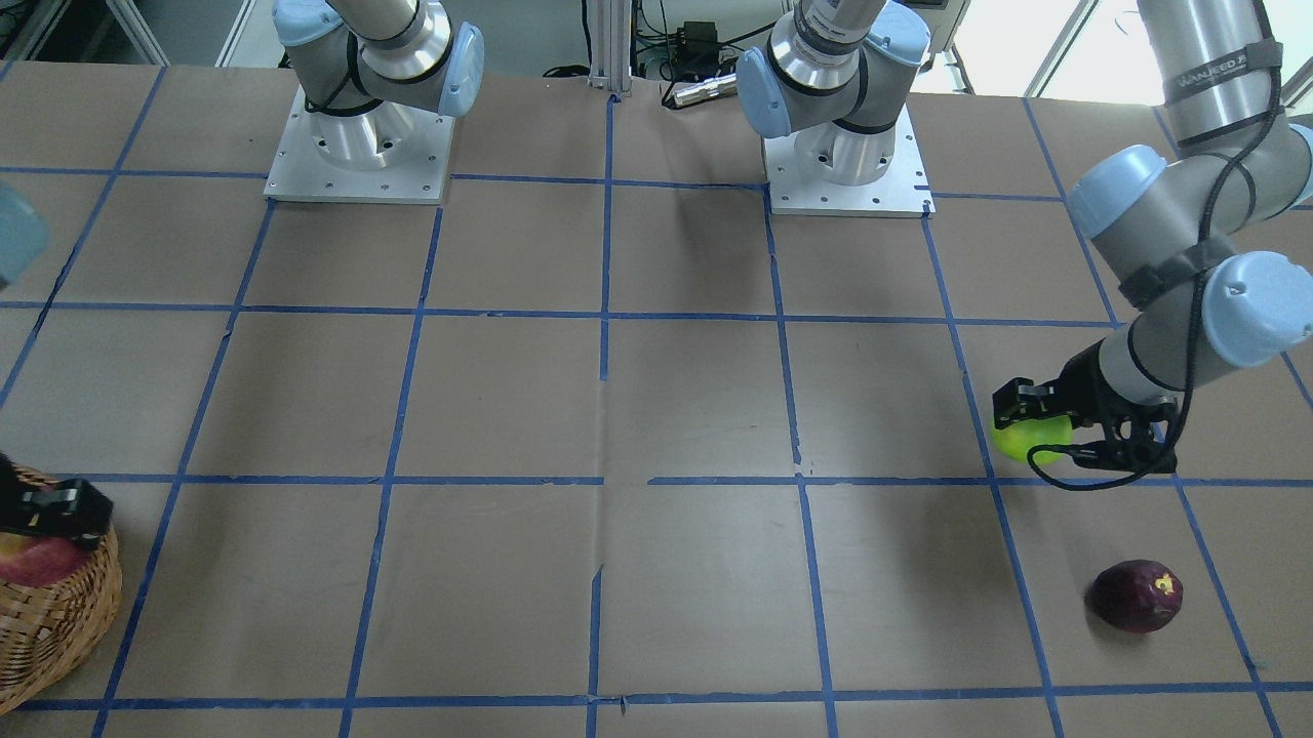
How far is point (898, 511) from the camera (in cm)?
85.2
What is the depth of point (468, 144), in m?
1.118
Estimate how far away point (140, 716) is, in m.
0.708
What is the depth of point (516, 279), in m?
0.992
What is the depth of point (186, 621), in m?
0.749
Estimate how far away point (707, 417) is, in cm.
90.4
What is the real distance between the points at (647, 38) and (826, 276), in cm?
159.2
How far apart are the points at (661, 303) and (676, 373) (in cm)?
11.1
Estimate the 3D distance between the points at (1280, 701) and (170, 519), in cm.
122.9
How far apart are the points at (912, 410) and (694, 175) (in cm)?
48.4
